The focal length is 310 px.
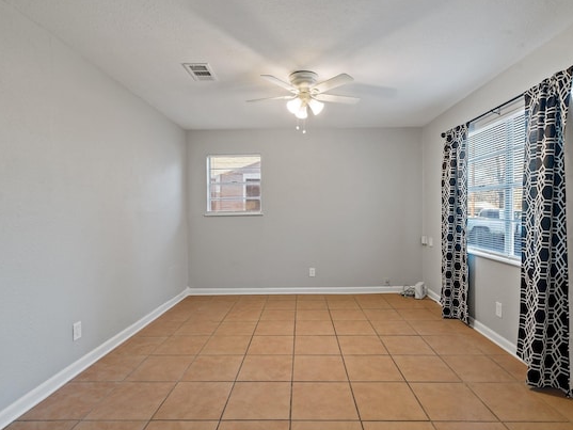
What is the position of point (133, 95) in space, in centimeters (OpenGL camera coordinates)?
(-164, 130, -344)

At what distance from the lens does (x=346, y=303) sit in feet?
14.1

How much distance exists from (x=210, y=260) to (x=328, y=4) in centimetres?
393

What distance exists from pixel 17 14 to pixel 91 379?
8.55 feet

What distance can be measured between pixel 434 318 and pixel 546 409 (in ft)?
5.53

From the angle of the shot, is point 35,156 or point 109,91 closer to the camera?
point 35,156

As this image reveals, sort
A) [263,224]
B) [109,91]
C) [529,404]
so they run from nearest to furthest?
[529,404], [109,91], [263,224]

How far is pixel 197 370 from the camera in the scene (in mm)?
2586

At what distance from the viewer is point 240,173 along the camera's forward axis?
5.00m

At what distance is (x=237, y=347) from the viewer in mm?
2998

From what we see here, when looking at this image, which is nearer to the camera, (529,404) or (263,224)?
(529,404)

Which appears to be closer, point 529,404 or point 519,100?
point 529,404

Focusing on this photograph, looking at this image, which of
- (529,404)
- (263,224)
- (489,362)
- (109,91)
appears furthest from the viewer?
(263,224)

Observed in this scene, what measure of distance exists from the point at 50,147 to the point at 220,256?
293cm

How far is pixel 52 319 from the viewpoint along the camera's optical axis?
233 centimetres

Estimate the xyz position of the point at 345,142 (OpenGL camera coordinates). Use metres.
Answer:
(0.94, 1.14, -4.82)

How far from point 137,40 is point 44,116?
856 millimetres

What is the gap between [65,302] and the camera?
245 cm

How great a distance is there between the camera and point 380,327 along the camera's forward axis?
3.41 m

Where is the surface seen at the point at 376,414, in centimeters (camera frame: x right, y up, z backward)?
(58, -128, -195)

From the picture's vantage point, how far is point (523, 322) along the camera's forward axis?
233 cm

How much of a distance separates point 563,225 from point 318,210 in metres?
3.17

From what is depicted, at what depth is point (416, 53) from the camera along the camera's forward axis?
2.48 m
